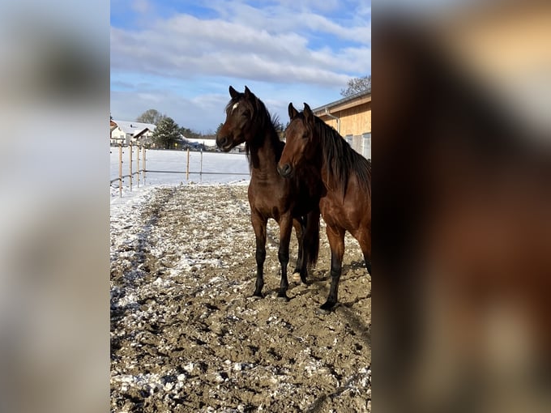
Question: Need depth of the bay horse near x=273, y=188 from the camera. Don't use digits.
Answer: Four hundred eighteen centimetres.

